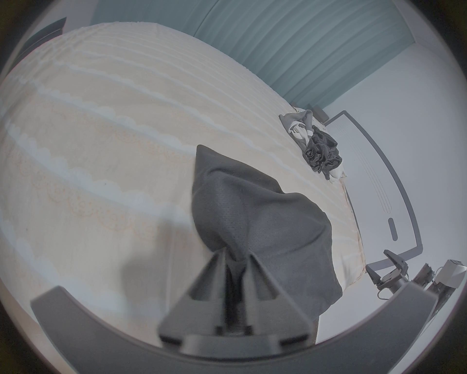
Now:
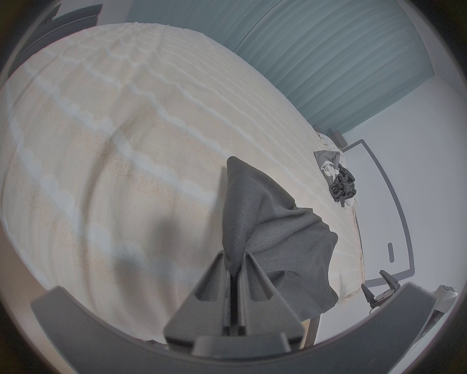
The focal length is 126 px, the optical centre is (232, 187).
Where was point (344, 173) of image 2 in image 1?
[321, 135]
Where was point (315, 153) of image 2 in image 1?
[281, 116]
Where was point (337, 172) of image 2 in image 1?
[311, 133]
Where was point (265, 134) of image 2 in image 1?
[167, 79]
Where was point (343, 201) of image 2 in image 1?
[326, 172]
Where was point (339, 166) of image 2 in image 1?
[314, 127]
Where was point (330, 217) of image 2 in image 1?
[303, 187]
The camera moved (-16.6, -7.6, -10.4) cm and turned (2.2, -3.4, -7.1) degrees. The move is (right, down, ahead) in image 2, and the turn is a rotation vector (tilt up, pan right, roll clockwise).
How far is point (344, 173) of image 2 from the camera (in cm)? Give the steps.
Match in image 1: (321, 135)
Lens distortion: too large to triangulate
Estimated depth ≈ 50.8 cm
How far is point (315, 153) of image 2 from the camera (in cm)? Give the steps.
Match in image 1: (281, 116)
Lens distortion: too large to triangulate
Estimated depth ≈ 57.6 cm
